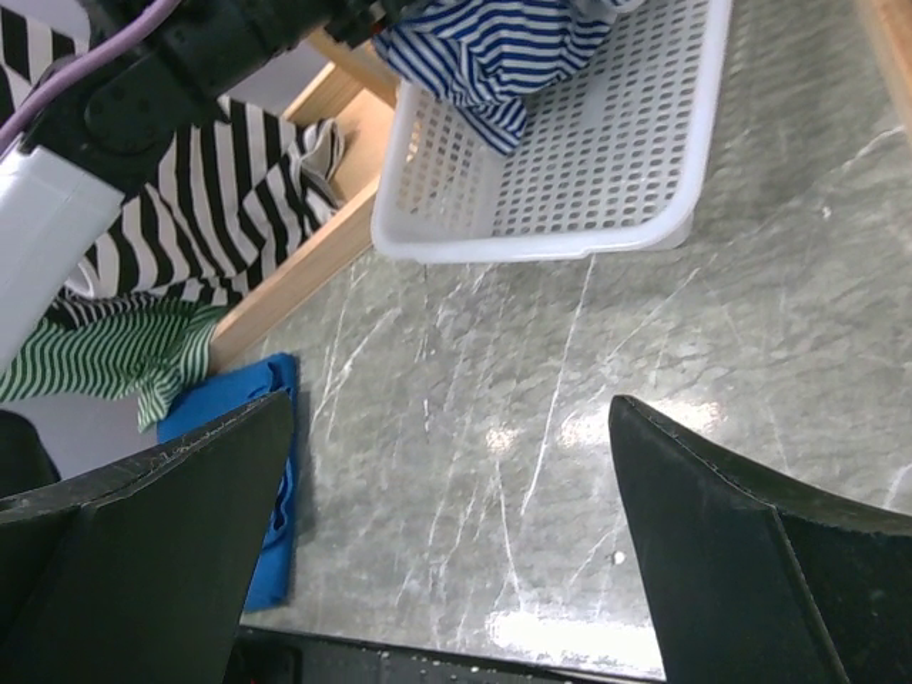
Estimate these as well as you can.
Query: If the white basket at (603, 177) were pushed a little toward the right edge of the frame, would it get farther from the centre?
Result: Yes
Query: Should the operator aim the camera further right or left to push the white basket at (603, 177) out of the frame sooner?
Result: Left
